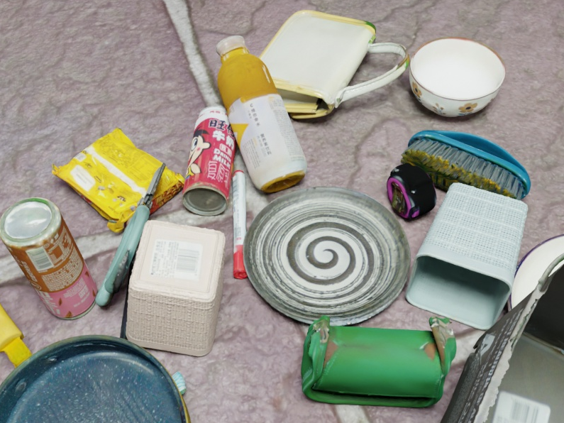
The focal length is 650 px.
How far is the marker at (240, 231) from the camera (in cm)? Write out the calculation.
Edges: (239, 170), (239, 279)
True size across the line of sight ≈ 12.4 cm
Size in the image = 279 - 170 = 109 px
Distance = focal length × true size / size in the image = 650 × 12.4 / 109 = 73.9 cm
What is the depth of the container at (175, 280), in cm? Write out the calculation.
Edges: (185, 224), (164, 351)
True size across the line of sight ≈ 12.4 cm
Size in the image = √((185 - 164)² + (351 - 224)²) = 129 px
Distance = focal length × true size / size in the image = 650 × 12.4 / 129 = 62.5 cm
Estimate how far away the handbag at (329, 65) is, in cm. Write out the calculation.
Edges: (286, 108), (405, 48)
True size across the line of sight ≈ 17.2 cm
Size in the image = √((405 - 286)² + (108 - 48)²) = 133 px
Distance = focal length × true size / size in the image = 650 × 17.2 / 133 = 84.1 cm
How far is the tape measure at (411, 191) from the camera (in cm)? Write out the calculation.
Edges: (408, 163), (408, 220)
True size across the line of sight ≈ 6.3 cm
Size in the image = 220 - 163 = 57 px
Distance = focal length × true size / size in the image = 650 × 6.3 / 57 = 71.8 cm
